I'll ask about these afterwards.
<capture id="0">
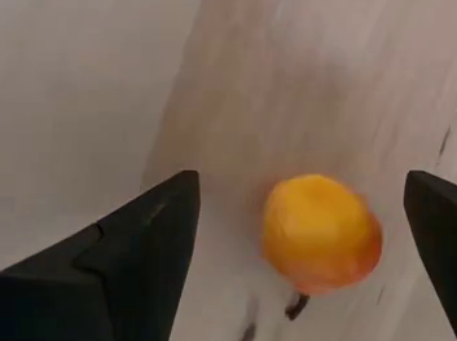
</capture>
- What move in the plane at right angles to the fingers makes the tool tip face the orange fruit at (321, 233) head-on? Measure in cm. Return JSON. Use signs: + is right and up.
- {"right_cm": 0.3, "up_cm": -0.3}
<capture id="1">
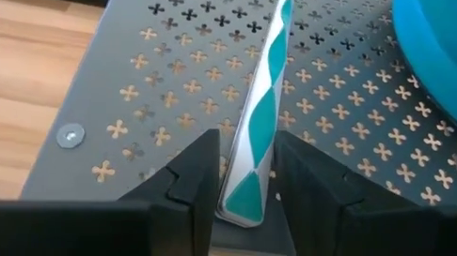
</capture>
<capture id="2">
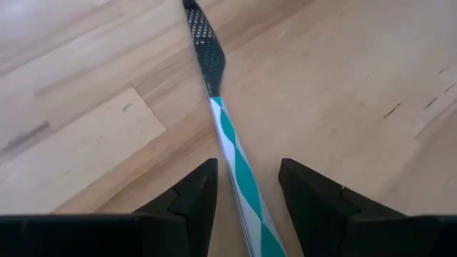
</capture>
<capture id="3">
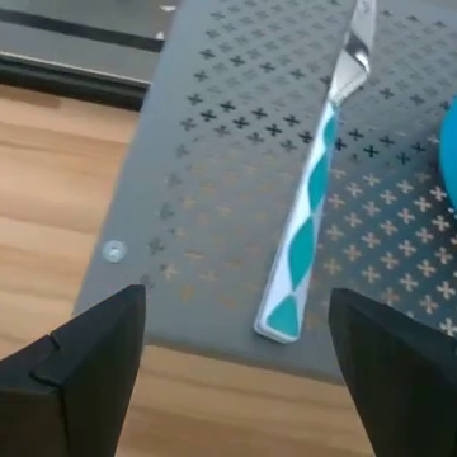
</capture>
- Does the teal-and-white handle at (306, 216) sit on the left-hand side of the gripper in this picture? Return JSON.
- {"estimate": false}
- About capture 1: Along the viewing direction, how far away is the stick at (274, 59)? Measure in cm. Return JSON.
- {"estimate_cm": 13.1}
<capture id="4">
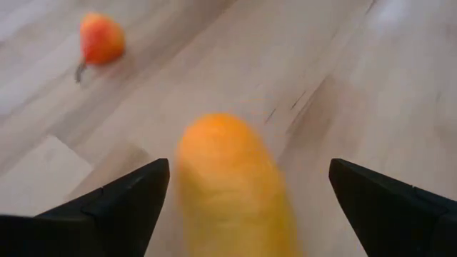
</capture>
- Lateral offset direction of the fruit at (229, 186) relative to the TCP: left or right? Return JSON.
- {"estimate": "left"}
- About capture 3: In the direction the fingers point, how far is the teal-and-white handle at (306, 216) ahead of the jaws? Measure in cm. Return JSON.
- {"estimate_cm": 7.0}
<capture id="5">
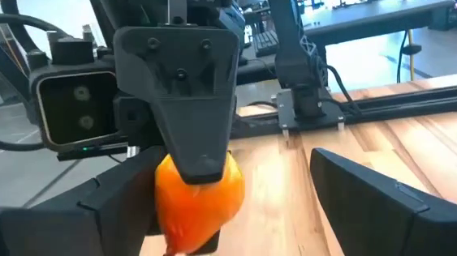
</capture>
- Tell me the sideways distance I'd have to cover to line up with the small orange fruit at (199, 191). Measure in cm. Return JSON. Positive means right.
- {"right_cm": -1.6}
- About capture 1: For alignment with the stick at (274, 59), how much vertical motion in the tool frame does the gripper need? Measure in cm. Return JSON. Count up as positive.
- {"up_cm": 2.1}
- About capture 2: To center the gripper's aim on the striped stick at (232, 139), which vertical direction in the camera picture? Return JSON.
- {"estimate": "up"}
